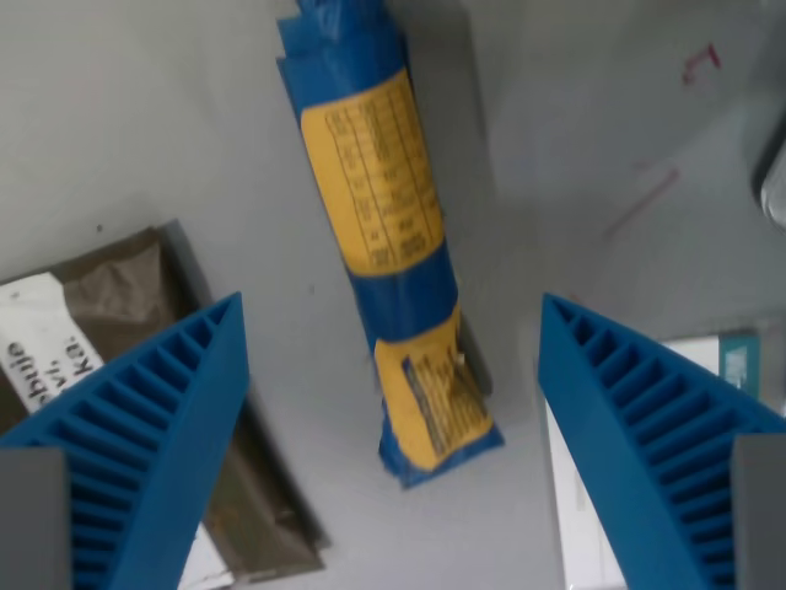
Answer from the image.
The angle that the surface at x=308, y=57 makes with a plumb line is 47 degrees.
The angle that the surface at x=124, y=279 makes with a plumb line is 84 degrees.
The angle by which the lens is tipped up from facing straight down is 23 degrees.
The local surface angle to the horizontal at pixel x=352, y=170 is 20 degrees.
